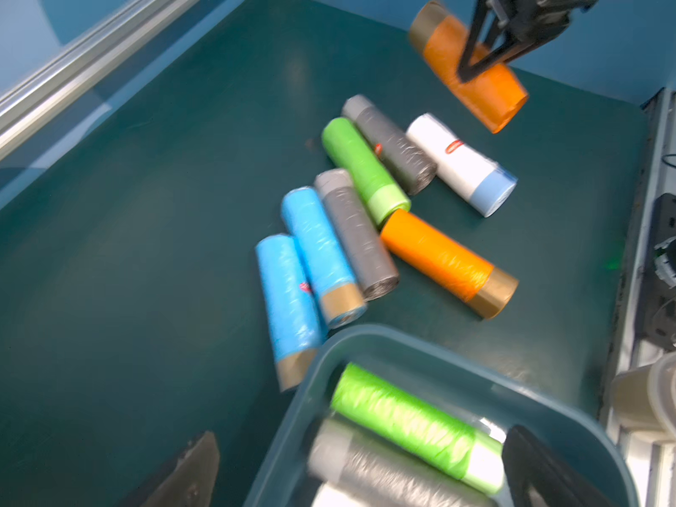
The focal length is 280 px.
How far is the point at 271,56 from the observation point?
0.497 m

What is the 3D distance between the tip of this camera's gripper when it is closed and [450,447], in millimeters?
179

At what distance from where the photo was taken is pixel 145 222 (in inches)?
14.63

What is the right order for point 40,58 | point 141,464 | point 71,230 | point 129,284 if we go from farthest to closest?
point 40,58 > point 71,230 > point 129,284 > point 141,464

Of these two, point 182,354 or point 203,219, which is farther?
point 203,219

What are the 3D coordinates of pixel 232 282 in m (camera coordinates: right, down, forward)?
(-0.119, 0.032, 0.331)

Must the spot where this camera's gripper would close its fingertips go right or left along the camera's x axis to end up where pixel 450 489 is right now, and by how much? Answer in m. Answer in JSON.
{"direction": "right", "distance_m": 0.083}

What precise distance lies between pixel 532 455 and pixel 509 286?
0.766 ft

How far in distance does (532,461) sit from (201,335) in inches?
12.23

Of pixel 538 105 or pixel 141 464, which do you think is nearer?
pixel 141 464

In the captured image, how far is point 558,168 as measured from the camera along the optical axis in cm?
37.4

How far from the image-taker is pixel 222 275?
1.102 feet

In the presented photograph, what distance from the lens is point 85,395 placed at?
0.292 m

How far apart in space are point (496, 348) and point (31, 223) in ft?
1.866

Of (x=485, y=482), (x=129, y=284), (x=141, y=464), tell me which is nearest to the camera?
(x=485, y=482)

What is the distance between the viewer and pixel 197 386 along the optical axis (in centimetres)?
28.8

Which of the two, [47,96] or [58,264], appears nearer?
[58,264]

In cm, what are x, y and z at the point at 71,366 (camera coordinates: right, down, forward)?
(-27.1, 10.8, 30.4)

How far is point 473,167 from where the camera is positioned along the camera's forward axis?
1.084 feet

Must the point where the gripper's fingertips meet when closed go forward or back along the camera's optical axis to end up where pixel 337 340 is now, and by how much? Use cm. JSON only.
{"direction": "forward", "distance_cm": 13.3}

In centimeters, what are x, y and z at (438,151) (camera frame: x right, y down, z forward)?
(12.6, -11.8, 34.9)

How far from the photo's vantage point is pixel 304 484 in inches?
9.25

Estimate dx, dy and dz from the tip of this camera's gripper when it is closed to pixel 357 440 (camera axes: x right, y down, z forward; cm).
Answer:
(1.0, 8.9, 13.2)

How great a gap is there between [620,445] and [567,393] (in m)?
0.057

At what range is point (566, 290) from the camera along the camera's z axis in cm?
30.5

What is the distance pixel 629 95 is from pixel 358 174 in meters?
0.461

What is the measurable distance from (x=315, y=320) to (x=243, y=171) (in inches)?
9.04
